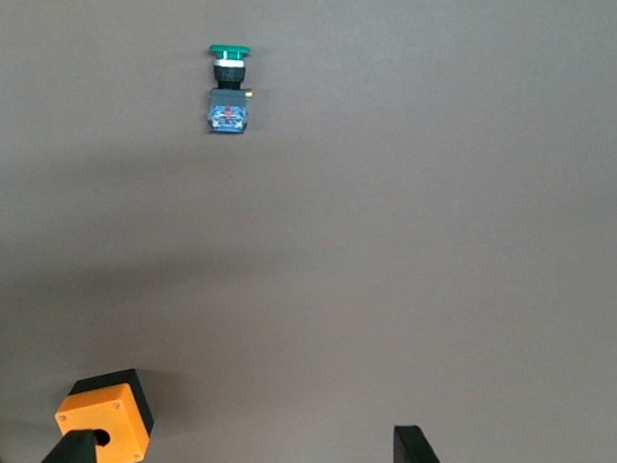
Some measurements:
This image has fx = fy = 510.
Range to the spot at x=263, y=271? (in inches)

Roughly 21.3 inches from the viewpoint.

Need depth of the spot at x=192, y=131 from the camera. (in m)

Depth: 0.496 meters.

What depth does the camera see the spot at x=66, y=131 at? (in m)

Estimated at 0.484 meters.

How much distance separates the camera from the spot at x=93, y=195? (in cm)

Roughly 50.3 centimeters from the viewpoint.

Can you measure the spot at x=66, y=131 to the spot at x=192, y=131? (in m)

That's roughly 0.124 meters.

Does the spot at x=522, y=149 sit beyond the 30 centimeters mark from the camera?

Yes

